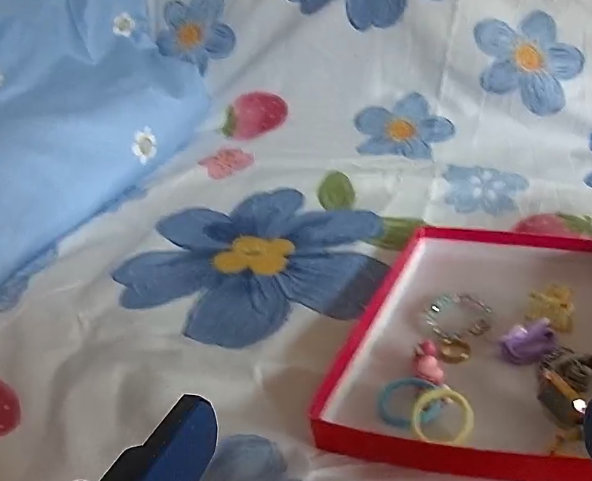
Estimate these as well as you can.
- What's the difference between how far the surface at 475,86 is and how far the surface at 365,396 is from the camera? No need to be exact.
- About 331 millimeters.
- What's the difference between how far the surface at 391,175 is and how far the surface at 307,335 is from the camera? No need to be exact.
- About 247 millimeters.
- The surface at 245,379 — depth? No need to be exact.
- About 297 millimeters.
